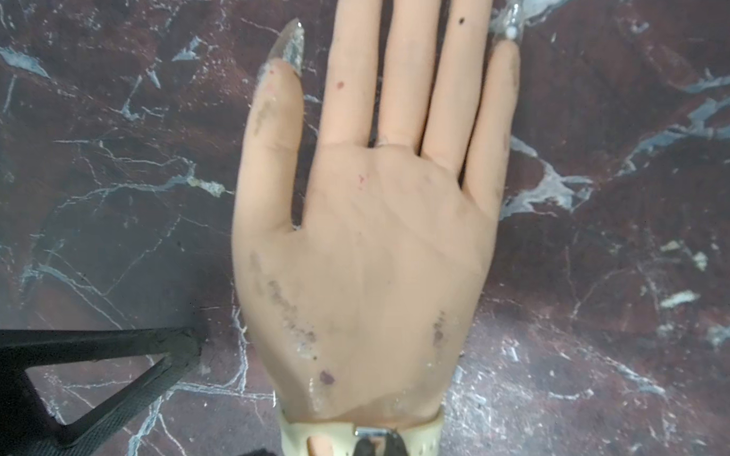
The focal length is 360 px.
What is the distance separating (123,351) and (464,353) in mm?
144

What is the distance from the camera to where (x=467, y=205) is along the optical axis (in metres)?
0.121

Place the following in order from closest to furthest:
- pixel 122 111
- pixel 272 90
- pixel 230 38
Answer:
pixel 272 90 < pixel 230 38 < pixel 122 111

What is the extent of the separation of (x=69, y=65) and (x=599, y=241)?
0.841 ft

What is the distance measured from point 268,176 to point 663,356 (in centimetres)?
15.0

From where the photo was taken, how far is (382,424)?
112 mm

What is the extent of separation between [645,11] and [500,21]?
0.046 metres

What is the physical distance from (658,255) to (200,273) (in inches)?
7.62

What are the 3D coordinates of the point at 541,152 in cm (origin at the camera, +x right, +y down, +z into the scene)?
(6.5, -2.5, 13.1)

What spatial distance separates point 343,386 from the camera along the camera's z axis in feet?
0.364

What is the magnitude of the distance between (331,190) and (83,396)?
20.7 centimetres

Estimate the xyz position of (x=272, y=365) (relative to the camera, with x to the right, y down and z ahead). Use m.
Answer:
(-0.030, 0.042, 0.115)

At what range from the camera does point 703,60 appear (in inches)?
4.55

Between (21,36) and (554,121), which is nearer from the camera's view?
(554,121)

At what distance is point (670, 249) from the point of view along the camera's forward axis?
0.398 ft

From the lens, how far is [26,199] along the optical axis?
20.9 centimetres

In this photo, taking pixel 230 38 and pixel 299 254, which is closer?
pixel 299 254

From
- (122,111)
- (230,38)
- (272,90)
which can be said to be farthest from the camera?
(122,111)

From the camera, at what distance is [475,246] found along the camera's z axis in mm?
119

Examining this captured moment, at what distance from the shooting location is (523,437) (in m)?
0.140

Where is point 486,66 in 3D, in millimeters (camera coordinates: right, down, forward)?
(45, -55, 134)

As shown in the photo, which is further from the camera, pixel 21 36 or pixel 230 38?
pixel 21 36

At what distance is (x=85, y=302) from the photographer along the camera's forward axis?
0.204 meters
